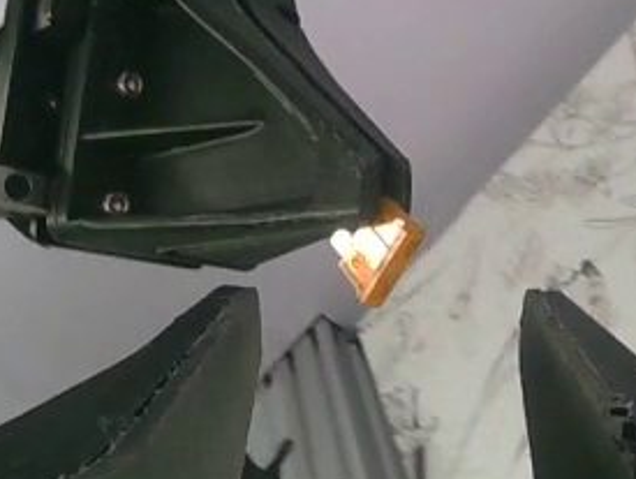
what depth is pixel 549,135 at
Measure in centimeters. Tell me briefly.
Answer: It's about 68.7 cm away.
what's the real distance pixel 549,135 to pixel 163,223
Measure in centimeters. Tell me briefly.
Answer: I get 53.3 cm.
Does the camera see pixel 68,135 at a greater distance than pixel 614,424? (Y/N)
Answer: Y.
